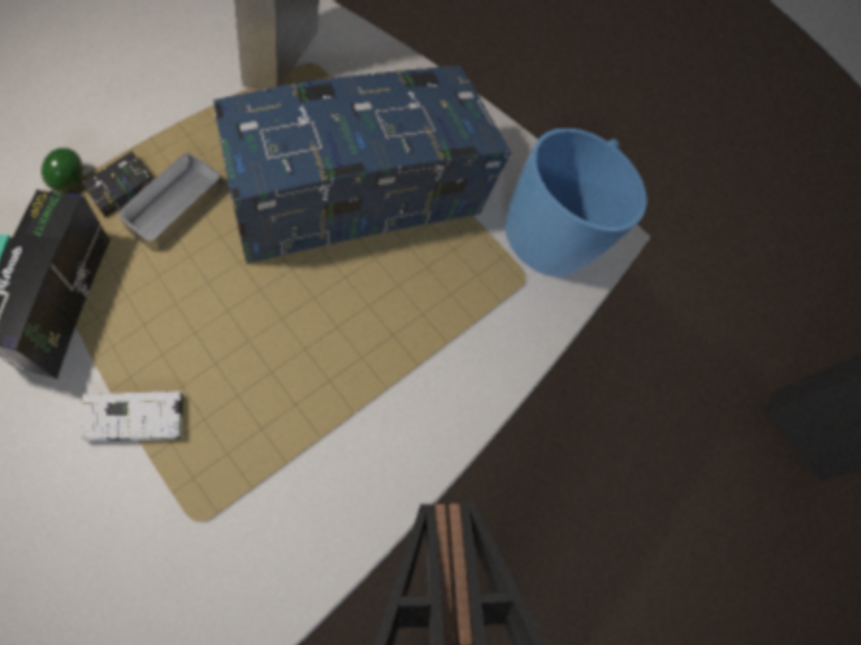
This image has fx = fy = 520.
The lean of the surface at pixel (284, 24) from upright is 0°.
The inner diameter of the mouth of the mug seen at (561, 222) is 0.091 metres.
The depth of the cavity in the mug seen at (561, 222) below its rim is 0.085 metres.
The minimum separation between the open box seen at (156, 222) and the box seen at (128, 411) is 0.117 metres.
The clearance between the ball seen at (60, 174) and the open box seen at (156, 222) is 0.064 metres.
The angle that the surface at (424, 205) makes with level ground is 90°.
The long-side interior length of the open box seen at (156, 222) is 0.078 metres.
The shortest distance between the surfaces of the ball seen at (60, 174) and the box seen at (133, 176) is 0.006 metres.
